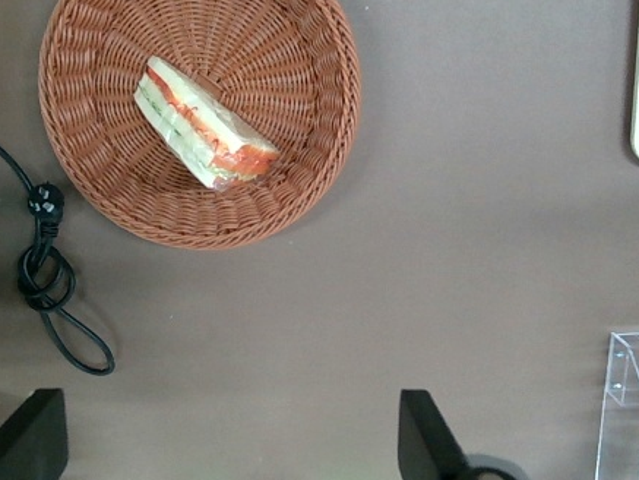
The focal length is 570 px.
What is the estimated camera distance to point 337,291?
0.64 meters

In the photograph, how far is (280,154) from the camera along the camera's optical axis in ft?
1.85

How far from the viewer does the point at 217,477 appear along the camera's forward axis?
27.74 inches

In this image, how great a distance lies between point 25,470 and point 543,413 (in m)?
0.69

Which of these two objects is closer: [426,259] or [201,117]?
[201,117]

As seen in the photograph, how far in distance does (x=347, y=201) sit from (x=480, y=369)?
0.848ft

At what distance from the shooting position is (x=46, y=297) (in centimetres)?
59.6

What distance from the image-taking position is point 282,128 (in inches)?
21.87

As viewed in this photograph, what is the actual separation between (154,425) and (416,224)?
1.274 feet

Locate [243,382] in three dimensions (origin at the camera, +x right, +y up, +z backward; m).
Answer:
(-0.090, -0.166, -0.664)

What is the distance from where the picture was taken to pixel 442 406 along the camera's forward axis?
691mm

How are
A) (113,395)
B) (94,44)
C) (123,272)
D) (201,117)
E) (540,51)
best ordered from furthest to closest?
(113,395), (123,272), (540,51), (94,44), (201,117)

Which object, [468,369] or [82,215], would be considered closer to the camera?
[82,215]

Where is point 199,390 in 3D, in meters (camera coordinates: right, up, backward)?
(-0.141, -0.175, -0.664)

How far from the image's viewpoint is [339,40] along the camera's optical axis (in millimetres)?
491

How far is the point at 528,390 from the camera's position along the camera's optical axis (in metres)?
0.69

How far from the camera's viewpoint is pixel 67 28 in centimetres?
48.2

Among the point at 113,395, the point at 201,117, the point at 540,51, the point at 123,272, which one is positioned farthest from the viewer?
the point at 113,395

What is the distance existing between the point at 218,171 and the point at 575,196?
1.272 ft

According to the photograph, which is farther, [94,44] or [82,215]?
[82,215]

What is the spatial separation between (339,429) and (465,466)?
1.973 feet

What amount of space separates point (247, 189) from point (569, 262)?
361 mm

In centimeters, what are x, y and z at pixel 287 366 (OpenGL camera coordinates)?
(-3.8, -14.6, -66.1)
